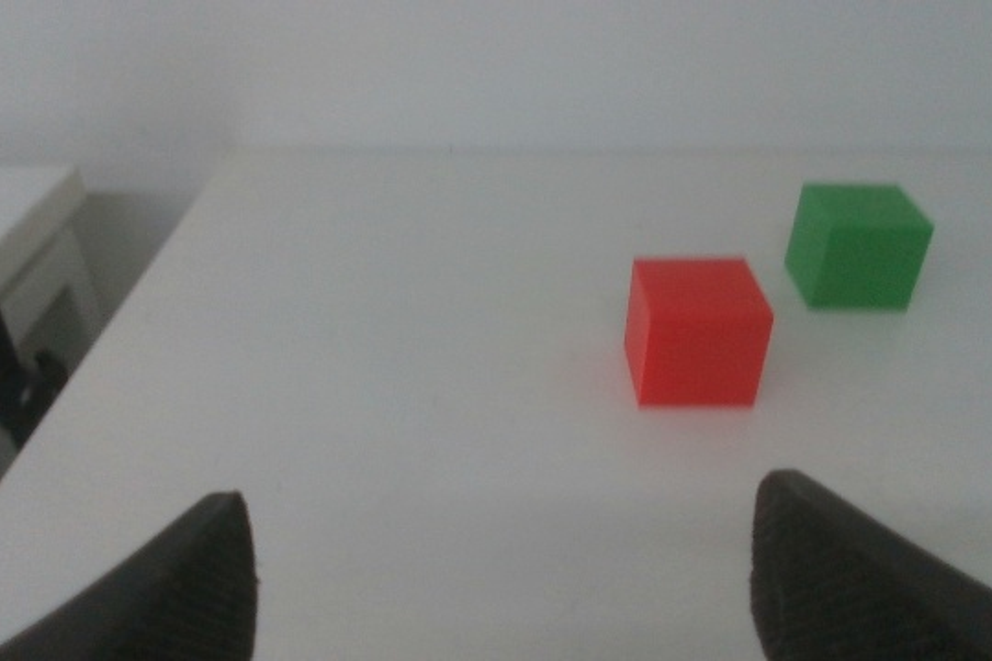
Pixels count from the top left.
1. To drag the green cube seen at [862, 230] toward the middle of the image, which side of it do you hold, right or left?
left
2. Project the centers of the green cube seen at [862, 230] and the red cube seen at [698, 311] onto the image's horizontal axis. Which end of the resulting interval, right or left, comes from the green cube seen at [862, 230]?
right
